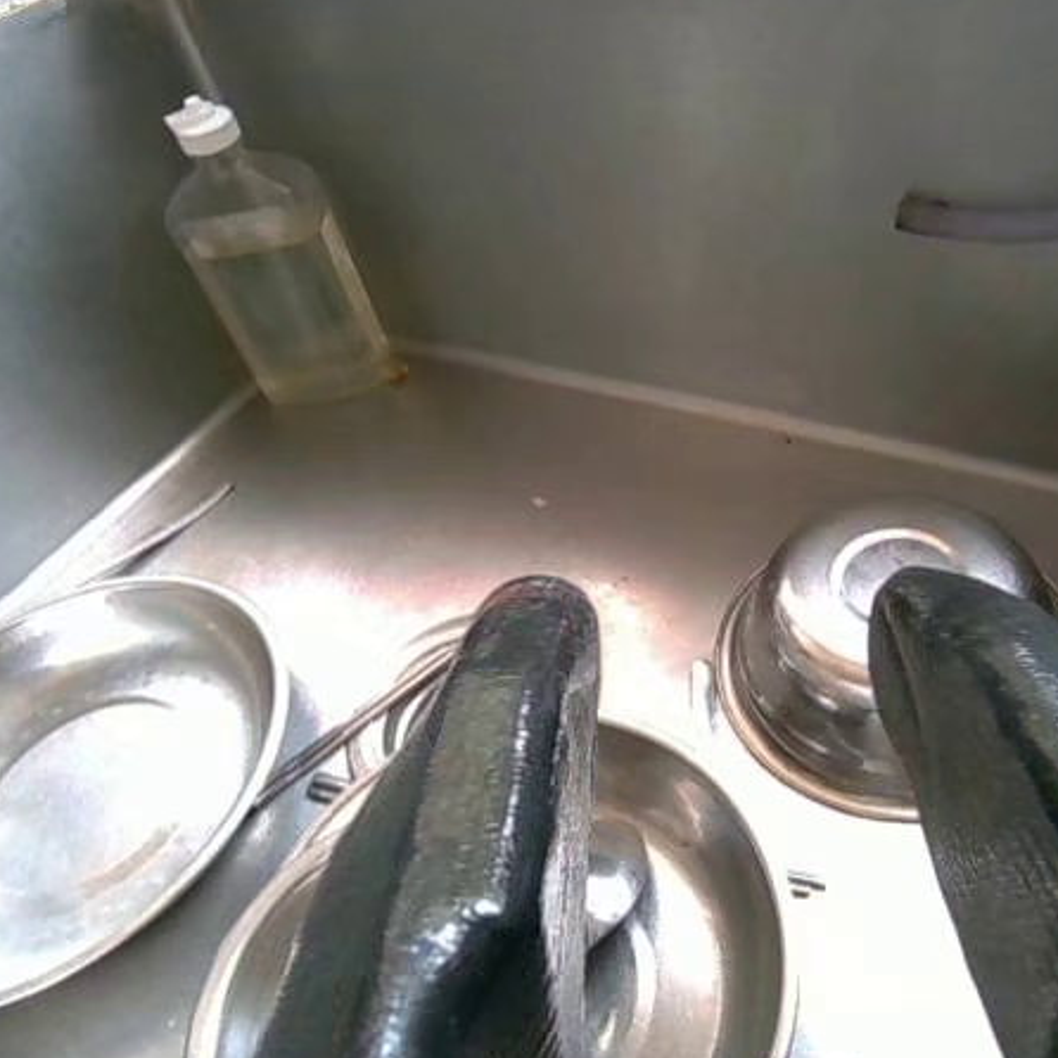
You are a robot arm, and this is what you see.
Please, the length of the bottle?
I'd say 17.1 centimeters.
How far should the jaws open to grab the bottle?
Roughly 7.9 centimeters.
what is distance of the bottle to the camera
I'd say 50.4 centimeters.
